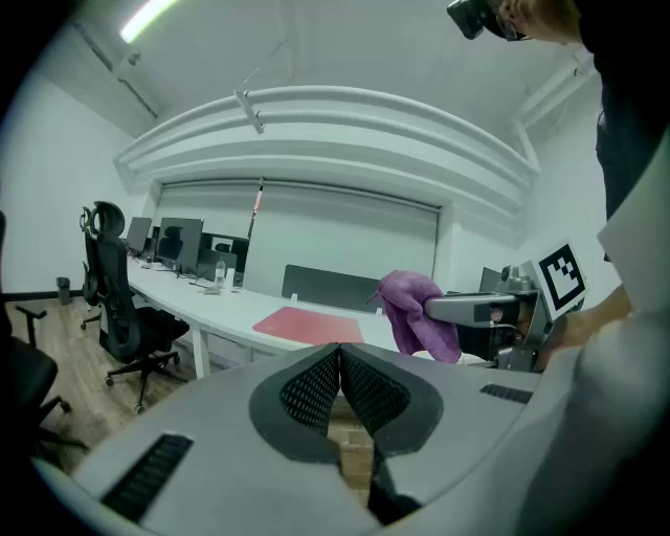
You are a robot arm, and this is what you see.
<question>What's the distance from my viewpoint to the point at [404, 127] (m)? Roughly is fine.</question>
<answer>Roughly 0.80 meters</answer>
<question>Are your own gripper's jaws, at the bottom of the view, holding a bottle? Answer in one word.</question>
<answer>No</answer>
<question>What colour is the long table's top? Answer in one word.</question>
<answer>White</answer>
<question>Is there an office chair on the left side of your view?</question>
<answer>Yes, there is a black office chair on the left.</answer>
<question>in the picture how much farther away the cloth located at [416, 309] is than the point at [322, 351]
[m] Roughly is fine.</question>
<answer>Roughly 0.08 meters</answer>
